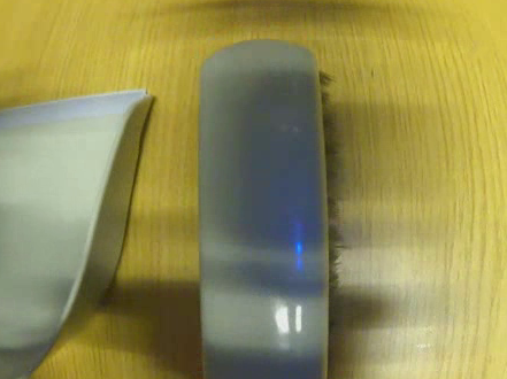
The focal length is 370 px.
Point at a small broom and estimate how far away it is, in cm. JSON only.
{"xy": [260, 222], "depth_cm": 9.3}
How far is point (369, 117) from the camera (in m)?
0.131
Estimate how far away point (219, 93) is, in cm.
9.2
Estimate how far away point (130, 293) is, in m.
0.147
